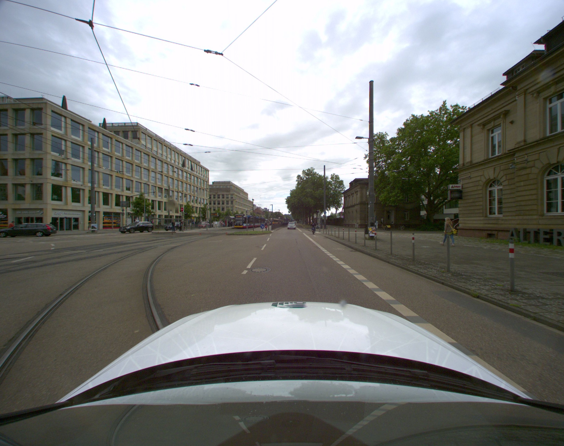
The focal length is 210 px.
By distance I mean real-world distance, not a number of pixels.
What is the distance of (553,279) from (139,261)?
1293cm

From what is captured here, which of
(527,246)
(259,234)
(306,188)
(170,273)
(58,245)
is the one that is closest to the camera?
(170,273)

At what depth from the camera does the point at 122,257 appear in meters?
9.42

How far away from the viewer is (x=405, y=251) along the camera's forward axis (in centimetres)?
1090

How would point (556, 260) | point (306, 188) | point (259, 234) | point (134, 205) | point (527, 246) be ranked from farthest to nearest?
1. point (306, 188)
2. point (134, 205)
3. point (259, 234)
4. point (527, 246)
5. point (556, 260)

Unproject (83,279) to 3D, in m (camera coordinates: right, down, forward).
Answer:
(-5.62, 1.57, 5.85)

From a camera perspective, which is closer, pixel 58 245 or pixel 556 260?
pixel 556 260

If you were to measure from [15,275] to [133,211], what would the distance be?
40500 millimetres

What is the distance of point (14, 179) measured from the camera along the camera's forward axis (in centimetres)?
3172

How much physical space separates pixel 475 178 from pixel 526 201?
4.74 m

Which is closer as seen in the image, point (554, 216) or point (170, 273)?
point (170, 273)

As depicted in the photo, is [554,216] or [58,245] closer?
[554,216]

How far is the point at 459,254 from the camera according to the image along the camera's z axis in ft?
30.9

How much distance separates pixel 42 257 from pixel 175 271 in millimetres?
8174

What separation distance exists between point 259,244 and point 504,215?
1726 centimetres

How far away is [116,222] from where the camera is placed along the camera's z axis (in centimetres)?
4397

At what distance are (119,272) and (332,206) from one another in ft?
216

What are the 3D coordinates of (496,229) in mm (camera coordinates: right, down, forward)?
(15143, 545, 15211)

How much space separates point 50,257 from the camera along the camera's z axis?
942 cm

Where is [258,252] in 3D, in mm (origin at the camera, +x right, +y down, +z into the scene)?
(-1444, 1613, 11087)

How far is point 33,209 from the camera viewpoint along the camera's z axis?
105ft

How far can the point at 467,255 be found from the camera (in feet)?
30.1

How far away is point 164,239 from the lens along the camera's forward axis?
2002 centimetres
